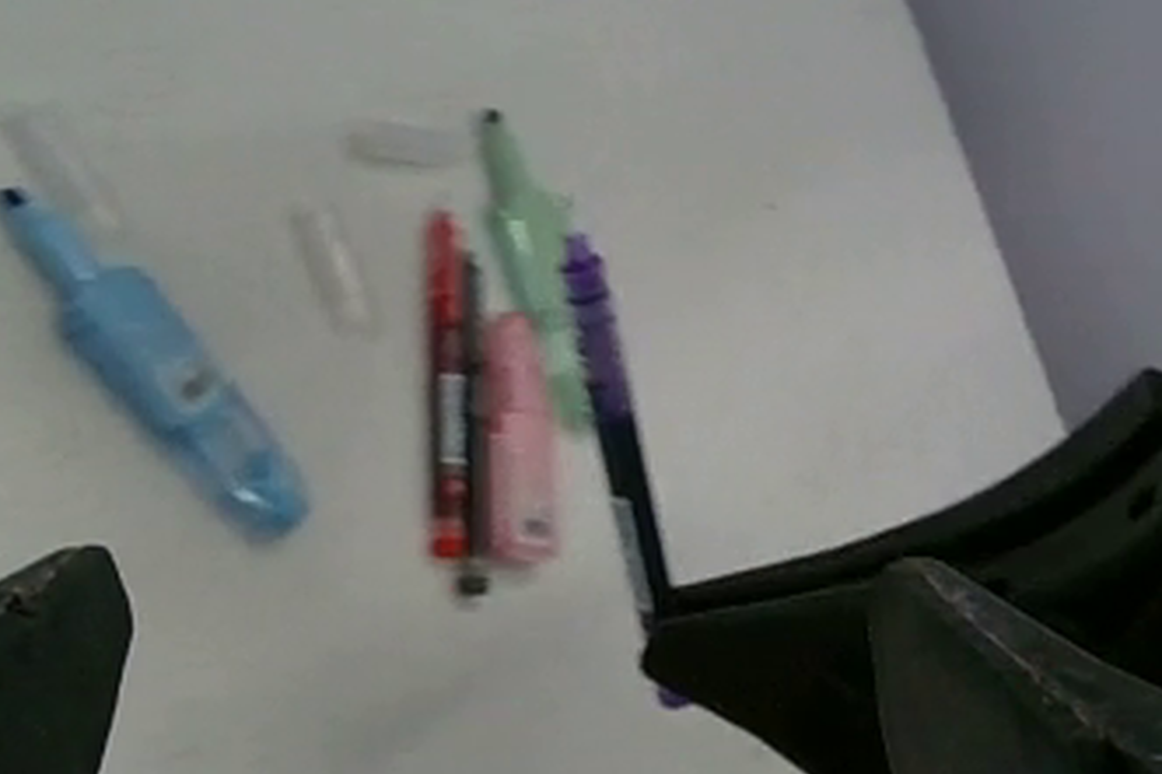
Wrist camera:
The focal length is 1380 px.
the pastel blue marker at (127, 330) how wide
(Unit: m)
0.027 m

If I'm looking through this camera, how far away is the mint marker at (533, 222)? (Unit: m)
0.479 m

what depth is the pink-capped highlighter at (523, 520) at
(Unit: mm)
441 mm

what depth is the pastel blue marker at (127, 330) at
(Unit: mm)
360 mm

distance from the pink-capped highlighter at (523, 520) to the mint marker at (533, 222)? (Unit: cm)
10.8 cm

